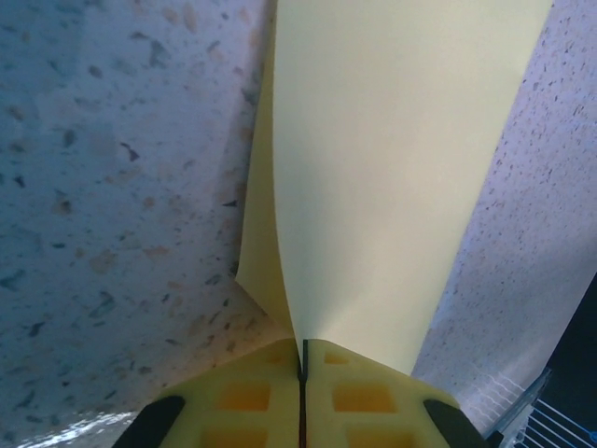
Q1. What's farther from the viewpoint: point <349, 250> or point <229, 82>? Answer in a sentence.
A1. Ranking point <349, 250> and point <229, 82> by depth, the farther comes out as point <349, 250>.

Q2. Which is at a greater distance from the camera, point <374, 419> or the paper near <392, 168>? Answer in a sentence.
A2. Of point <374, 419> and the paper near <392, 168>, the one farther from the camera is the paper near <392, 168>.

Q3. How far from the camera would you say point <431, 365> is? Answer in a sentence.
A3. In this image, the depth of point <431, 365> is roughly 19.2 centimetres.

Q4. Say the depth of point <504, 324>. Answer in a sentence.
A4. From the lens, point <504, 324> is about 26.1 centimetres away.

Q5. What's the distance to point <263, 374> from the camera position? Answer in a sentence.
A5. The camera is separated from point <263, 374> by 7.0 centimetres.

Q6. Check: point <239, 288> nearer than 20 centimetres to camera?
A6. yes

